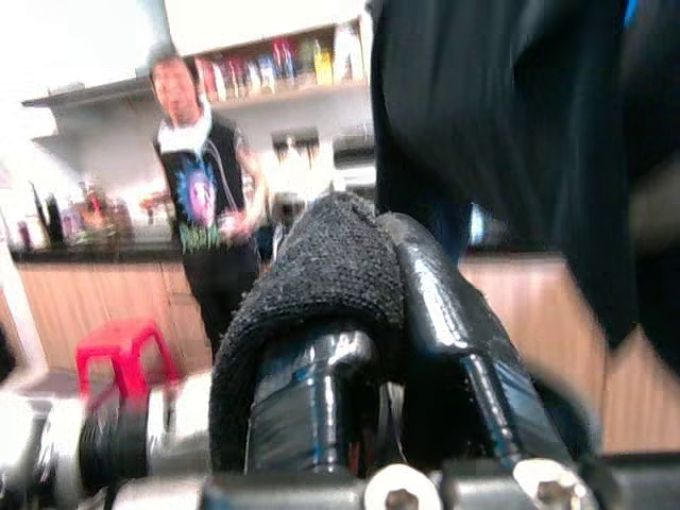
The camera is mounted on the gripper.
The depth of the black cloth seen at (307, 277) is 60 mm.
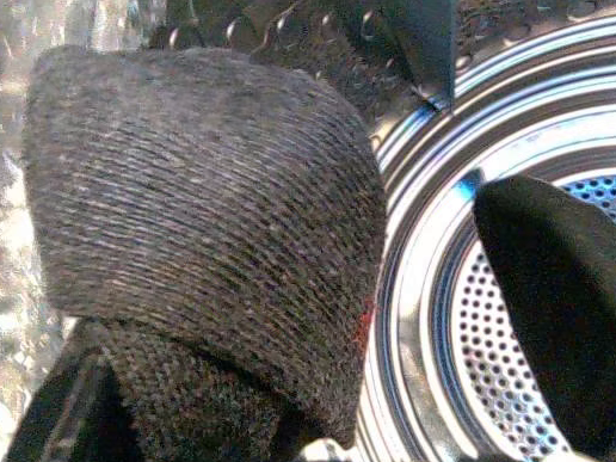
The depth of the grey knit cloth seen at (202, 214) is 60 mm.
